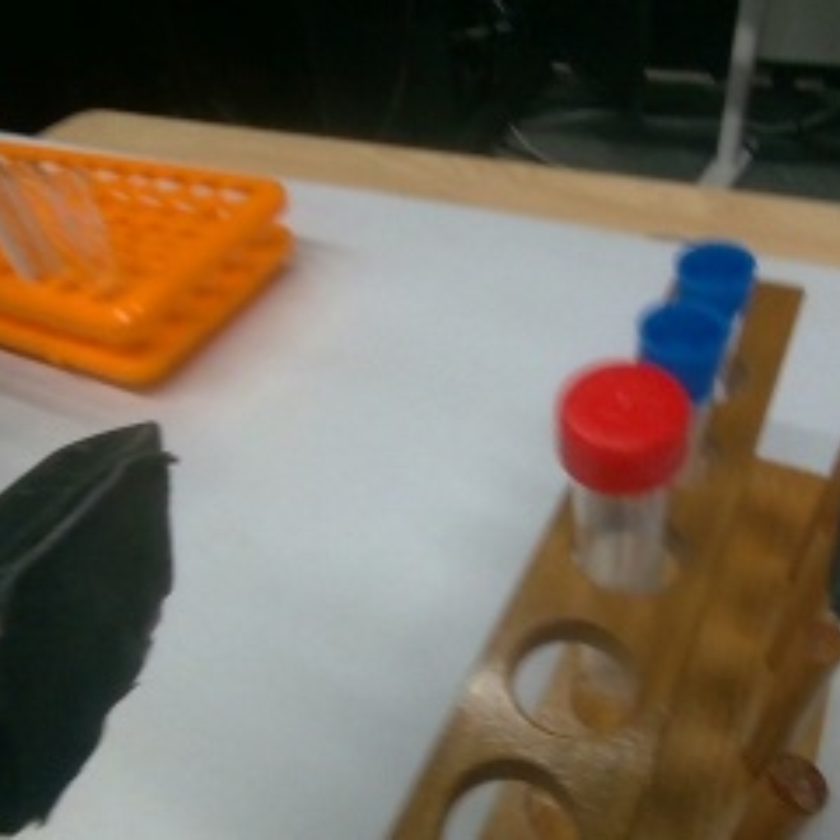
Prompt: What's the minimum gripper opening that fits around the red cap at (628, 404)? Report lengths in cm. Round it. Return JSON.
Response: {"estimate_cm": 2}

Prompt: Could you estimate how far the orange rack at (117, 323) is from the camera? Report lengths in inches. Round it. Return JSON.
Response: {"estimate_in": 12}

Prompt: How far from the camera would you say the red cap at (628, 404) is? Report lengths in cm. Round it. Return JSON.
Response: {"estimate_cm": 12}

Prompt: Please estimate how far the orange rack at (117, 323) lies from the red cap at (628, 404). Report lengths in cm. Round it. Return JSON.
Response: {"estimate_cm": 25}

